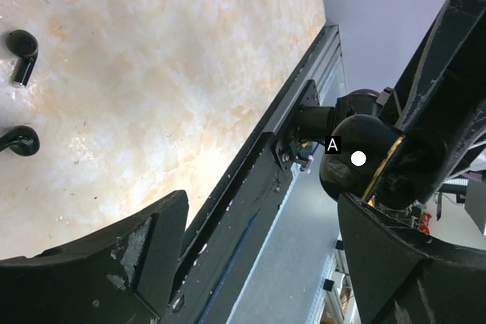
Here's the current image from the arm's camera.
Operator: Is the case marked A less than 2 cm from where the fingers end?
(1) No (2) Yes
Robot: (1)
